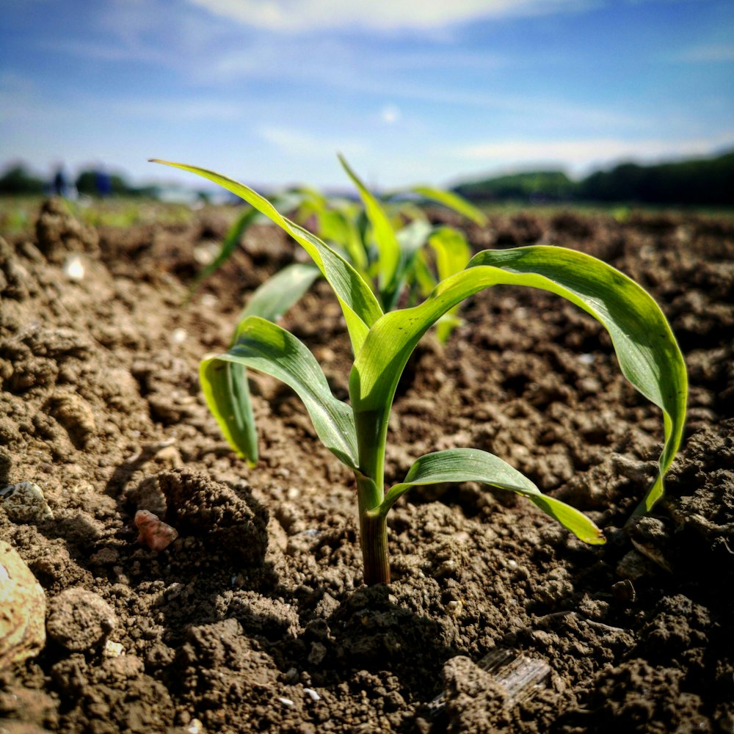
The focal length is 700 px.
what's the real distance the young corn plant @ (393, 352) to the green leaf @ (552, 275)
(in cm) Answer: It comes to 4.9 centimetres.
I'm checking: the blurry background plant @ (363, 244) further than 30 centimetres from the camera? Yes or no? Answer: Yes.
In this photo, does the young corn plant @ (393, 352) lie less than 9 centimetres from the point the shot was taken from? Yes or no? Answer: No.
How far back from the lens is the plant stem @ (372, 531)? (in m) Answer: The depth is 0.216 metres.
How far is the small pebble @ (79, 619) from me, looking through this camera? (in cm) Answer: Maybe 19.2 centimetres.
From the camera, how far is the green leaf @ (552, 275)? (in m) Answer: Depth: 0.194 metres.
